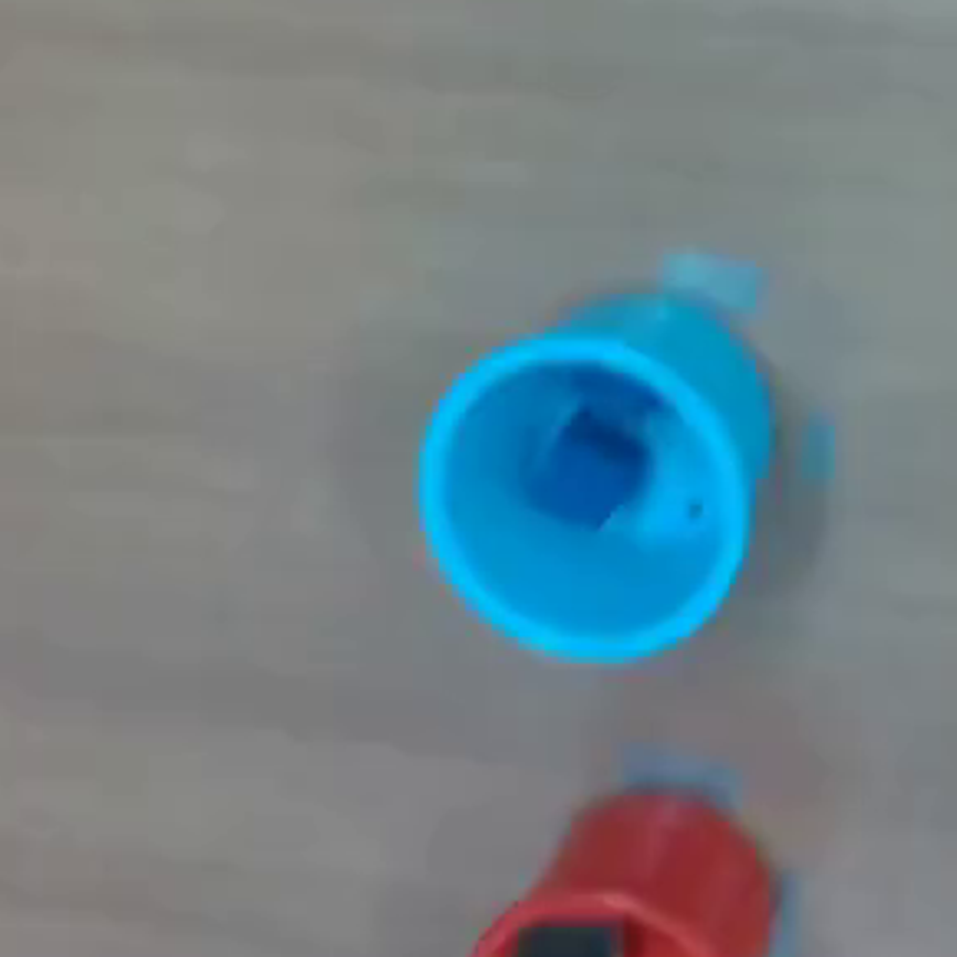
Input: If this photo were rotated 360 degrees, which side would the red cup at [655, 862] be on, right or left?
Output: right
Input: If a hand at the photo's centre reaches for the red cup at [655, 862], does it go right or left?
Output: right
